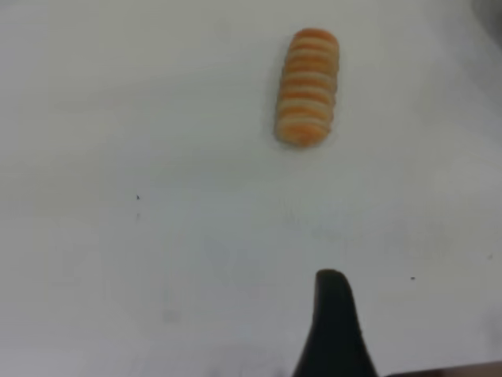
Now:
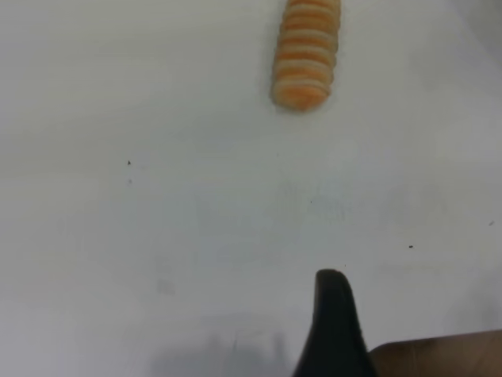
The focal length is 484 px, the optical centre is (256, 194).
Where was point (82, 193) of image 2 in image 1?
[93, 227]
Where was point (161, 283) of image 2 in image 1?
[168, 315]
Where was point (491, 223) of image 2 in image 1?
[491, 254]
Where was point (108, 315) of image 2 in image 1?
[116, 348]
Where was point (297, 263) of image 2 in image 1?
[302, 294]
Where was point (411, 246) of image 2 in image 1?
[412, 277]
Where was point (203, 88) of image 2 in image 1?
[210, 127]
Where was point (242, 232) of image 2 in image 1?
[247, 265]
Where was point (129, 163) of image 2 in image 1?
[138, 197]
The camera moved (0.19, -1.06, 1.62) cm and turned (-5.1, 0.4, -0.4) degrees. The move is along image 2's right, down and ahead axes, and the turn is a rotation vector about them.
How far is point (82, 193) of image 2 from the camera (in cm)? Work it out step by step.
Same point in image 1: (93, 227)
Lens distortion: small
With the camera's turn undone = (93, 227) rotated by (5.1, -0.4, 0.4) degrees = (89, 183)
Disparity in y = 183 − 193 = -10 px
Pixels from centre = 183 − 194 = -11 px
Depth = (focal length × move down − pixels from centre × move ahead) ÷ disparity = (484 × (-1.06) − (-11) × 1.62) ÷ (-10) = (-513.04 − (-17.82)) ÷ (-10) = -495.22 ÷ (-10) = 49.5 cm
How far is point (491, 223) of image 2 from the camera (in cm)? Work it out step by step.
Same point in image 1: (491, 254)
Lens distortion: small
With the camera's turn undone = (491, 254) rotated by (5.1, -0.4, 0.4) degrees = (485, 212)
Disparity in y = 212 − 223 = -11 px
Pixels from centre = 212 − 194 = 18 px
Depth = (focal length × move down − pixels from centre × move ahead) ÷ disparity = (484 × (-1.06) − 18 × 1.62) ÷ (-11) = (-513.04 − 29.16) ÷ (-11) = -542.2 ÷ (-11) = 49.3 cm
